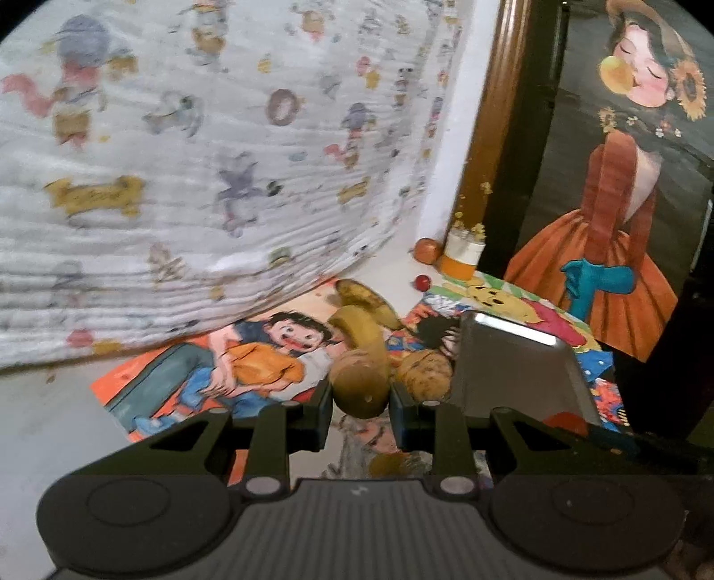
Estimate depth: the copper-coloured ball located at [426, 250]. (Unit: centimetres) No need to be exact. 75
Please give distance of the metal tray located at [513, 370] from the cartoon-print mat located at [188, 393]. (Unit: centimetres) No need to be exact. 40
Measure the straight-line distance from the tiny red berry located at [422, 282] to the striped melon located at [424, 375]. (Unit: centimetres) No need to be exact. 33
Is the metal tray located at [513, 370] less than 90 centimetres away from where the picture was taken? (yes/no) yes
